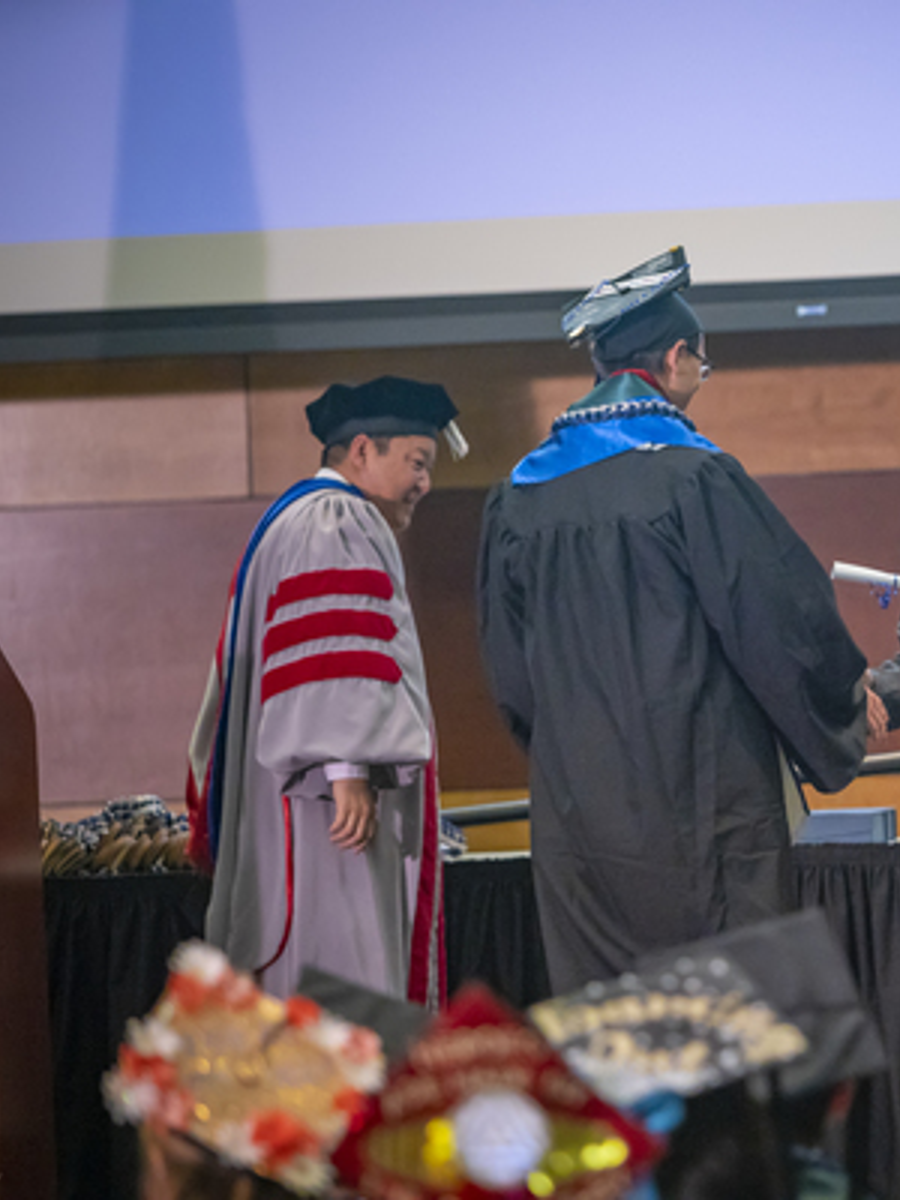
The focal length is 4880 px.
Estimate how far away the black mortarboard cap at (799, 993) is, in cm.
591.1
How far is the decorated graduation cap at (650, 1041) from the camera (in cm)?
561.5
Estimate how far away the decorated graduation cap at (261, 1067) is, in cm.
538.6
